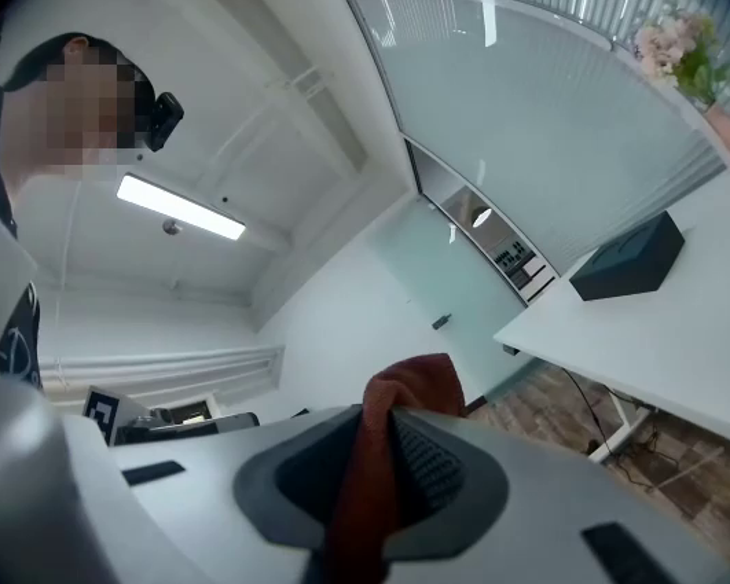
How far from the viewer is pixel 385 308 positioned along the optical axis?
229.2 centimetres

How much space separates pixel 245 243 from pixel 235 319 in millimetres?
1162

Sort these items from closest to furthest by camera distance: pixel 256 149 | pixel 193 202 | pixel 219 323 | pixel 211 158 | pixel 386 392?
pixel 386 392, pixel 193 202, pixel 211 158, pixel 256 149, pixel 219 323

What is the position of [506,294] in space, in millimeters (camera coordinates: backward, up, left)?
(-1848, -16, -1432)

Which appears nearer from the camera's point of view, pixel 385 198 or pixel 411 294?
pixel 411 294

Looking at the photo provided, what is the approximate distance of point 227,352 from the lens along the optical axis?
200.9 cm

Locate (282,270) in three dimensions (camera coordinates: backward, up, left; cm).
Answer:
(-301.5, 33.5, 123.6)

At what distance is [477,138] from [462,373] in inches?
78.48

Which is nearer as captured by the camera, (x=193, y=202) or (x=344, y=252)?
(x=193, y=202)

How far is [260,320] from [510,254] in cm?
411.8

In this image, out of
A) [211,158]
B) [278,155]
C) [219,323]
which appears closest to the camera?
[211,158]

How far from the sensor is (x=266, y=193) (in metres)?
2.355

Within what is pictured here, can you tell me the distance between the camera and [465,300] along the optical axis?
6.529 feet

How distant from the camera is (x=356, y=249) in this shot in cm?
252.4

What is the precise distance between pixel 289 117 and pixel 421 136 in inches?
55.44

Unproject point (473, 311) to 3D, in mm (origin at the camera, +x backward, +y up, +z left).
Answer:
(-1947, -190, -1102)

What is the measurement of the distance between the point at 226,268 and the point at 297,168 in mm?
1700

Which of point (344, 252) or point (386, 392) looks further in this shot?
point (344, 252)

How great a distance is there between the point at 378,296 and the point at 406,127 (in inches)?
65.06

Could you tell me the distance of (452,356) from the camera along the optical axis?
1.967 m

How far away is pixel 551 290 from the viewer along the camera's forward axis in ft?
2.273

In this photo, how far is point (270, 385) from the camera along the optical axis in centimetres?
278.2

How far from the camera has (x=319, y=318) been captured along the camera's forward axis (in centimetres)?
260.8
